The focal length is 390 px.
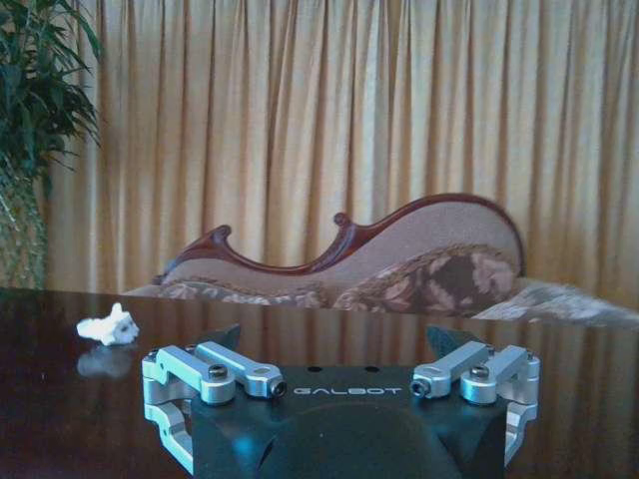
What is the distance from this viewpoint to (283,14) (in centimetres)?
228.2

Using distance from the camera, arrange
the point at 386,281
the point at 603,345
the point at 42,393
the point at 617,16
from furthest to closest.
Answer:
the point at 617,16 > the point at 386,281 > the point at 603,345 > the point at 42,393

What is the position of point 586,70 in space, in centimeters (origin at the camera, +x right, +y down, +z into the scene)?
(149.5, -95.0, 214.1)

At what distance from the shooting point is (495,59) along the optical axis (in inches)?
86.07

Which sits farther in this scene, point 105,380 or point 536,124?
point 536,124

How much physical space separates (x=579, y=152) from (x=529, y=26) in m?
0.755

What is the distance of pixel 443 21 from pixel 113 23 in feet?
6.525

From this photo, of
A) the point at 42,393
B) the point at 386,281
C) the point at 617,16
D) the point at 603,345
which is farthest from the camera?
the point at 617,16

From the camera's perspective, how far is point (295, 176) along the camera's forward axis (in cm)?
233.2

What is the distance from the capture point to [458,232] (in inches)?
65.70

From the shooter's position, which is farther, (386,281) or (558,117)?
(558,117)

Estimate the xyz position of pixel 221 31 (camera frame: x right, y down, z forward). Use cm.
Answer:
(-56.9, -126.4, 232.4)

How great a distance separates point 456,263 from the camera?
147.6 centimetres

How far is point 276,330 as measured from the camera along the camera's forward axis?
48.4 cm

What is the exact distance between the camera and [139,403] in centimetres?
30.4

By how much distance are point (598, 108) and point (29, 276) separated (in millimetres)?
3092

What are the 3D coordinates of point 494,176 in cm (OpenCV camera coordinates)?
(102.2, -37.7, 222.6)

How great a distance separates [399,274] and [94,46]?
6.343 feet

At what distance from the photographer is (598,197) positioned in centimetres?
211.9

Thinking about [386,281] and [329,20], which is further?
[329,20]

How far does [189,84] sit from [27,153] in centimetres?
97.3

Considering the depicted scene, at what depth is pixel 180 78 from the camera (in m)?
2.363

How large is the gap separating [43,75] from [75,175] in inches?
32.39
